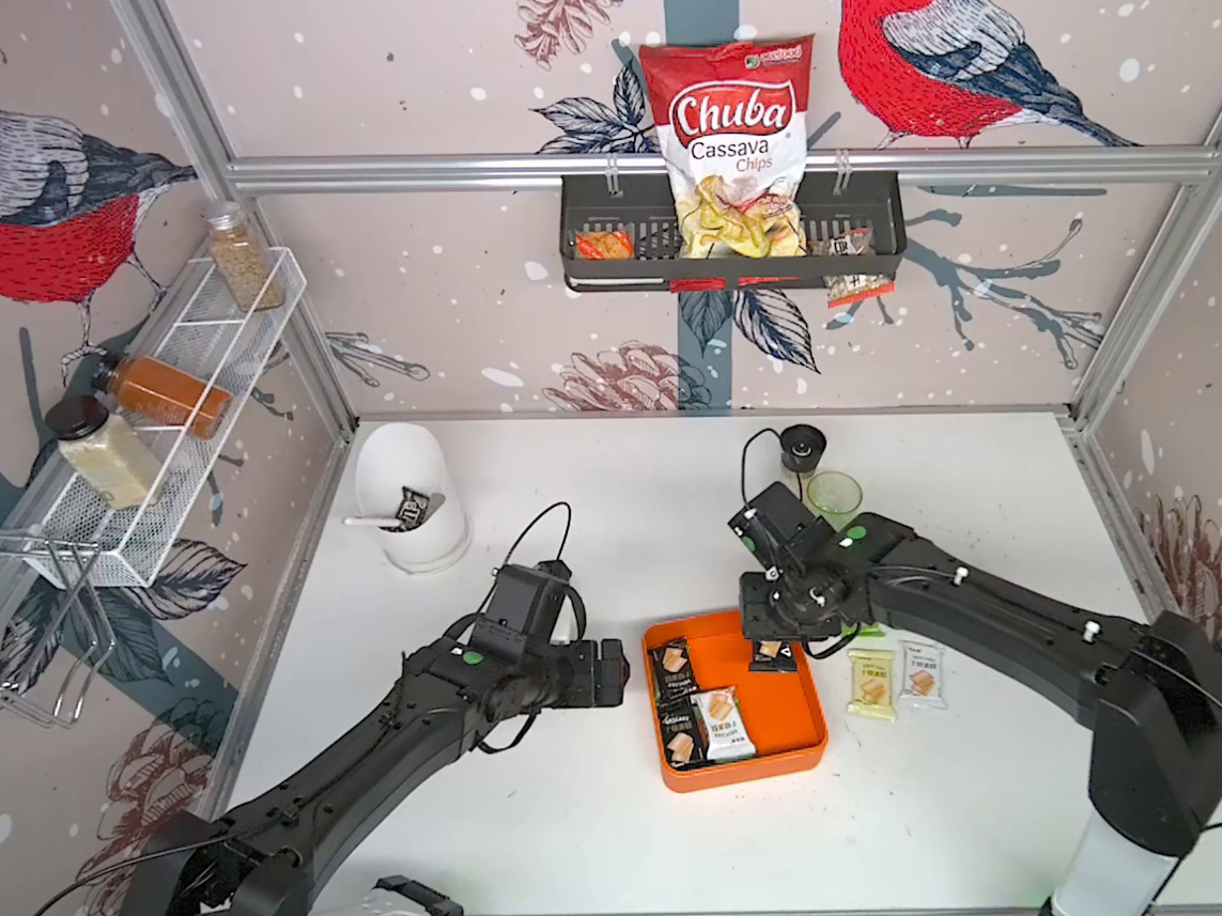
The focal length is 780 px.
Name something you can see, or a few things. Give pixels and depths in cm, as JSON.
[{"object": "cream yellow cookie packet", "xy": [872, 695], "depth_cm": 91.4}]
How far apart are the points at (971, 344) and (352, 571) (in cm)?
96.6
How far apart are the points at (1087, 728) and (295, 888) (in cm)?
47.5
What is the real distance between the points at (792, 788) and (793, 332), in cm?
65.4
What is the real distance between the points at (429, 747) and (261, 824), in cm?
11.7
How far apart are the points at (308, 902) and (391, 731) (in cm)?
10.8
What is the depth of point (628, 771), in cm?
87.7
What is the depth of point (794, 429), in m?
1.032
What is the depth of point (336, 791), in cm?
47.7
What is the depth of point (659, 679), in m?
0.914
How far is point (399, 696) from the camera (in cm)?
58.7
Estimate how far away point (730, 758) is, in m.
0.859
